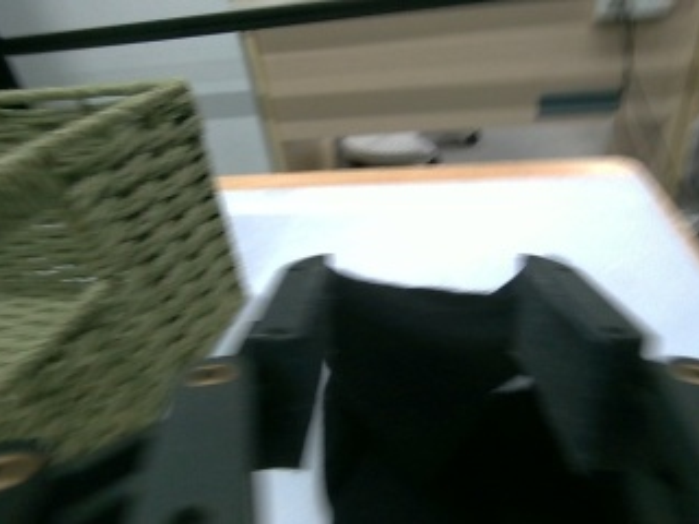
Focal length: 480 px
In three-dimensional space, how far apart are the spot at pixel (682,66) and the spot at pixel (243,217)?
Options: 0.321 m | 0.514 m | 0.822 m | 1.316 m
1.316 m
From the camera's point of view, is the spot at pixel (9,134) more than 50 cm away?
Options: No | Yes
No
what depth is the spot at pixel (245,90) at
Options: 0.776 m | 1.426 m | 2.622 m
1.426 m
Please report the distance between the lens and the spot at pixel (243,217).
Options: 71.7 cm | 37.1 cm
37.1 cm
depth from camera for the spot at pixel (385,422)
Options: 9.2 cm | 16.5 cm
16.5 cm
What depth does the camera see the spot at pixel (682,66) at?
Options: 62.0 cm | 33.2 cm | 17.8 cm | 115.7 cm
115.7 cm
